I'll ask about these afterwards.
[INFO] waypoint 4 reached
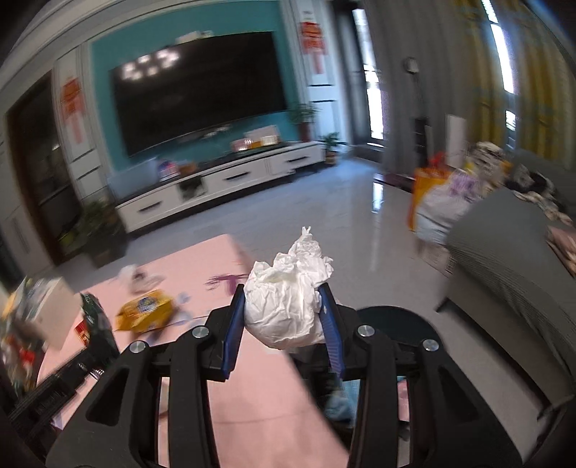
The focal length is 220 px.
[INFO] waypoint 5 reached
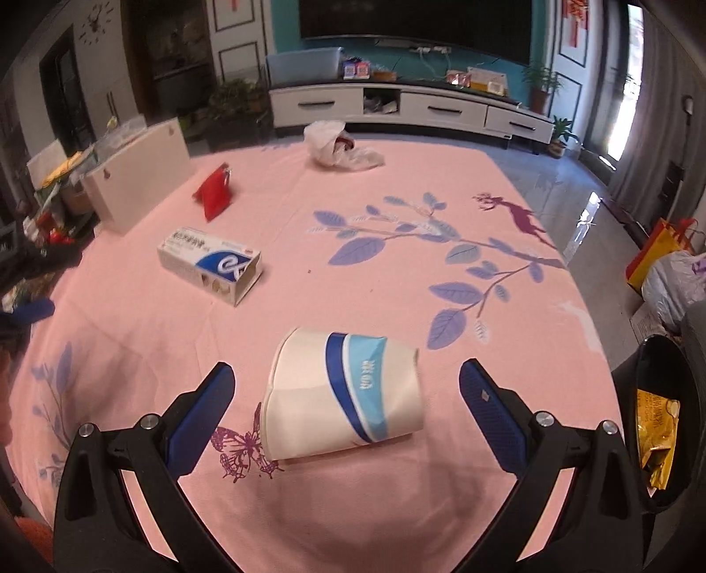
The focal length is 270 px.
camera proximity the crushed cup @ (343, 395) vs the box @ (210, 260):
the crushed cup
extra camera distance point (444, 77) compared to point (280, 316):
1.21 m
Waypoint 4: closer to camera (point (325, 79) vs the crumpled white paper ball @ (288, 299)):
the crumpled white paper ball @ (288, 299)
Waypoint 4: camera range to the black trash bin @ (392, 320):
0.33 m
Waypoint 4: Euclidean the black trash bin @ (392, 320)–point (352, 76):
2.88 m
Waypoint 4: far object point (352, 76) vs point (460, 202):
point (352, 76)
